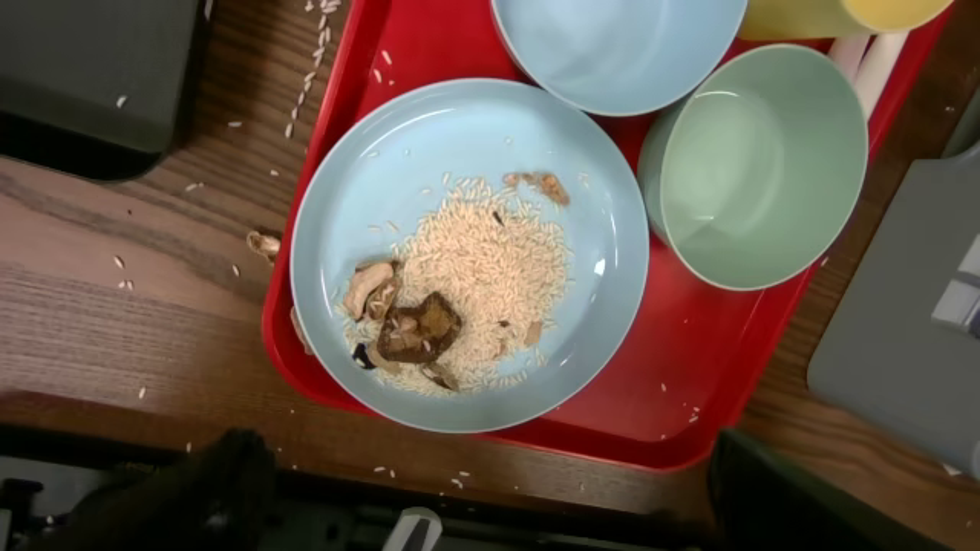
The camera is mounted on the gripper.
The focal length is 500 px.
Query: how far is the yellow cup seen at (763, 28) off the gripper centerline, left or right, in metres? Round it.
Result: right by 0.13
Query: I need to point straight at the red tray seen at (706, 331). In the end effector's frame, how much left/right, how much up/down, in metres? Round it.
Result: right by 0.14; down by 0.10
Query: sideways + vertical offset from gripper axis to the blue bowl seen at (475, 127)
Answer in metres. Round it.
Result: left by 0.01; up by 0.03
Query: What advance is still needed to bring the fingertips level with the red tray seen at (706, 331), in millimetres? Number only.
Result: 202
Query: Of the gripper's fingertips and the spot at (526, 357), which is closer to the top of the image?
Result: the spot at (526, 357)
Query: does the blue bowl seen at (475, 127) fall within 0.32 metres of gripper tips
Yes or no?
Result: yes
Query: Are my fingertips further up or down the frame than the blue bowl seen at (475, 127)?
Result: down
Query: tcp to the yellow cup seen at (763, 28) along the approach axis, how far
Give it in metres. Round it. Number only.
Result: 0.19
